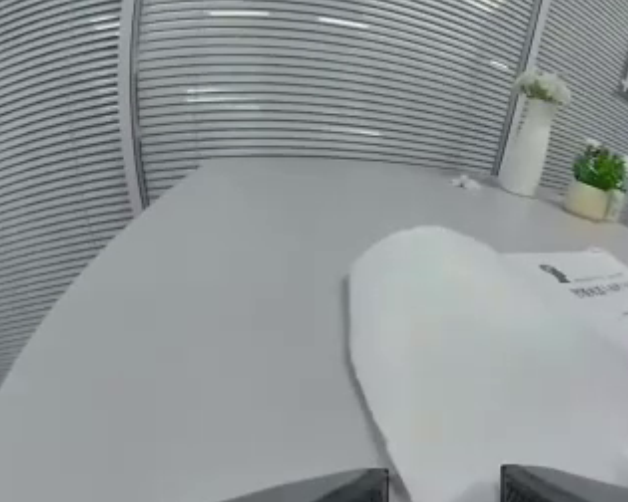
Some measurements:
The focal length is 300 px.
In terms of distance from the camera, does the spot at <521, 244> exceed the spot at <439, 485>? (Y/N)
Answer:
Y
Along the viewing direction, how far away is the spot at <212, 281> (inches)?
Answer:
10.3 inches
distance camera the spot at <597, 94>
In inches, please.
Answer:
32.1 inches
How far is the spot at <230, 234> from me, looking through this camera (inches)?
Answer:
14.0 inches
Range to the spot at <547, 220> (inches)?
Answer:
17.6 inches
